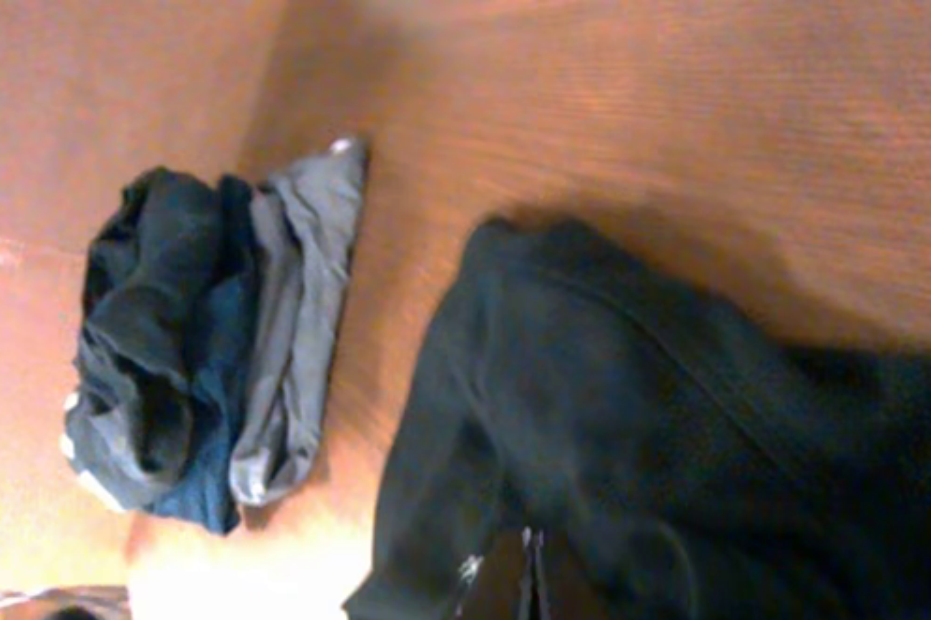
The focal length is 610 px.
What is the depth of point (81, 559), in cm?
73.4
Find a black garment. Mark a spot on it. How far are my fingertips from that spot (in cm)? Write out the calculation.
Where the fingertips would meet: at (531, 558), depth ~ 9.5 cm
Black garment: at (173, 272), depth ~ 38.9 cm
Forward = object depth - fingertip depth = 38.9 - 9.5 = 29.4 cm
Right of the fingertips ~ -23.1 cm
Down from the fingertips ~ -7.5 cm
Total distance = sqrt(forward**2 + right**2 + down**2) = sqrt(29.4**2 + (-23.1)**2 + (-7.5)**2) = 38.1 cm
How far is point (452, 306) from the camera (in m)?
0.28
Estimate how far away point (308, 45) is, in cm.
60.4
